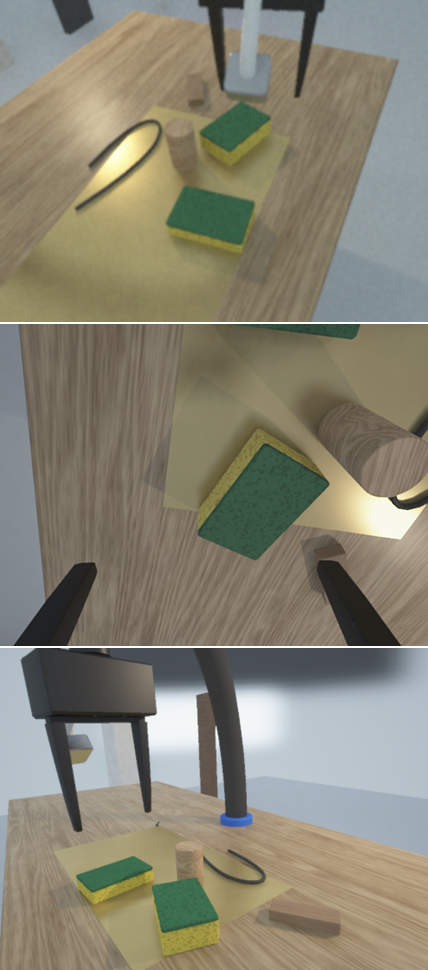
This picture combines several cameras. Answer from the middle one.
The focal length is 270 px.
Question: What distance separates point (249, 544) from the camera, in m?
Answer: 0.243 m.

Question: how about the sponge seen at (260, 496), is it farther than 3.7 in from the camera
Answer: Yes.

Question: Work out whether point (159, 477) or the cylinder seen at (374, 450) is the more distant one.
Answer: Point (159, 477).

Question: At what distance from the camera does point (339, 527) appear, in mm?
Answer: 285 mm.

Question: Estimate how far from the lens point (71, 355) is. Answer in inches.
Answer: 7.5 in.

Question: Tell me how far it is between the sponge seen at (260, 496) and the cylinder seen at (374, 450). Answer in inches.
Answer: 3.4 in.

